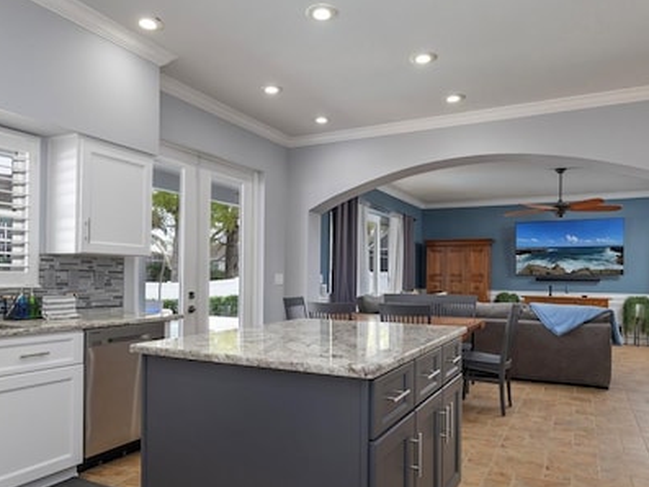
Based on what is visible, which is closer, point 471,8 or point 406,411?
point 406,411

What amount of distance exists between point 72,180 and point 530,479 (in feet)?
10.9

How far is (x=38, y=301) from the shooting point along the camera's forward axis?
311cm

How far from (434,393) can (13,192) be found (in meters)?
2.75

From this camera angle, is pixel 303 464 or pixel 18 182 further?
pixel 18 182

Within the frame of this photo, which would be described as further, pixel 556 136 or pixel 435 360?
pixel 556 136

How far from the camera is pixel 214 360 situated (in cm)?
176

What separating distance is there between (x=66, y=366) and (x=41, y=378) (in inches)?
5.9

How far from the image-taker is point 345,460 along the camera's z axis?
1546 mm

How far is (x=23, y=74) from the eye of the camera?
285cm

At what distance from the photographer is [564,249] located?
9.66 m

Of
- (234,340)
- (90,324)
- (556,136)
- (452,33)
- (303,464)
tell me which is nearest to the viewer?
(303,464)

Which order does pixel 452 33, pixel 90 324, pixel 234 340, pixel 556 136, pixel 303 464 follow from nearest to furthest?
pixel 303 464, pixel 234 340, pixel 90 324, pixel 452 33, pixel 556 136

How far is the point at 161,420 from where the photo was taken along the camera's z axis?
6.21 ft

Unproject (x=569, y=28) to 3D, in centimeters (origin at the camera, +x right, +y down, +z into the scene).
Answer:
(158, -137, 337)

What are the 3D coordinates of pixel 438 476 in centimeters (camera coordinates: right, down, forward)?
(50, 102, 213)

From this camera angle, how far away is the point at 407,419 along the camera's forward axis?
1.79 metres

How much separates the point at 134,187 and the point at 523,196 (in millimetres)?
8340

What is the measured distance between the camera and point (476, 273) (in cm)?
1032

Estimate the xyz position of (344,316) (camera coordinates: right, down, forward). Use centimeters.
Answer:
(19, 71, 478)

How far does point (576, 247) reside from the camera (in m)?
9.55

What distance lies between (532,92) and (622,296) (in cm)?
629

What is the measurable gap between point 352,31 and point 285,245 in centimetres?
280
